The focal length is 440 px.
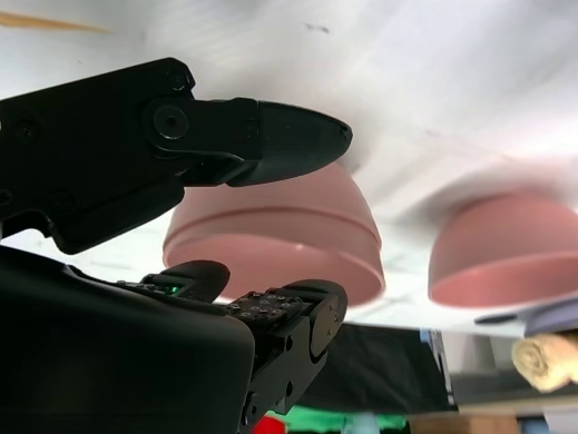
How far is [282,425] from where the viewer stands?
0.864m

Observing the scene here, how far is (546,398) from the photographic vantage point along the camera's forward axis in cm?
131.7

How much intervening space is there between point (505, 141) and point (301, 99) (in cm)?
13.5

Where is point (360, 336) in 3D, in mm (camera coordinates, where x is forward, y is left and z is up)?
(887, -142, -240)

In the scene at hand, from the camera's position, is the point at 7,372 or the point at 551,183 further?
the point at 551,183

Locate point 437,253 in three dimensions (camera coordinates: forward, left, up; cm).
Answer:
(33.8, -11.2, -2.7)

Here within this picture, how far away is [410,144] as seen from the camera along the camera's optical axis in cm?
27.1

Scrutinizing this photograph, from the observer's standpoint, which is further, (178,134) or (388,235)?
(388,235)

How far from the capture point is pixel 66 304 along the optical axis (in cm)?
5.9

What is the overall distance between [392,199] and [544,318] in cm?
34.7

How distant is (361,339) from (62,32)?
32.02 inches

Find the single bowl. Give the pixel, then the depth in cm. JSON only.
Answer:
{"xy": [522, 253], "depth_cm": 27.9}

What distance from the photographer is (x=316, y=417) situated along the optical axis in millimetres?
859

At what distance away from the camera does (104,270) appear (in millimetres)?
439

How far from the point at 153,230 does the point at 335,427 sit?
2.415 feet

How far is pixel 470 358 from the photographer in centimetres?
152.5

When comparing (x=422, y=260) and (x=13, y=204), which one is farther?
(x=422, y=260)

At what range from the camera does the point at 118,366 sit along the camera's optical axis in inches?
2.46
